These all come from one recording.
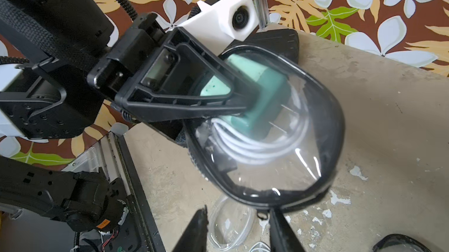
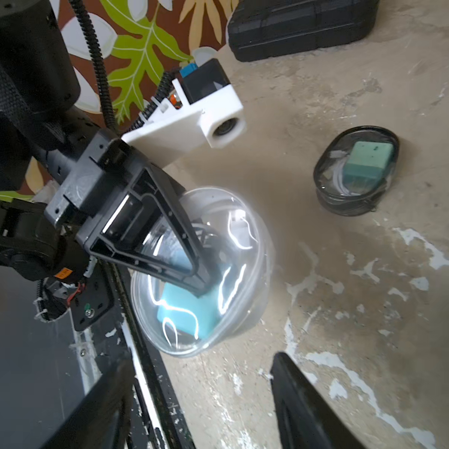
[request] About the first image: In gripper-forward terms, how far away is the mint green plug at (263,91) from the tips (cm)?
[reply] 4.5 centimetres
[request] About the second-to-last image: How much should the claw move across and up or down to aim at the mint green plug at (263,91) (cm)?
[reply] right 1.5 centimetres; up 4.4 centimetres
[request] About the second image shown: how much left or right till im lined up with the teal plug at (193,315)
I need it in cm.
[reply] left 0.5 centimetres
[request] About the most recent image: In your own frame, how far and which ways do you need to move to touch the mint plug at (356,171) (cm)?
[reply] right 18.4 centimetres; up 0.6 centimetres; forward 23.4 centimetres
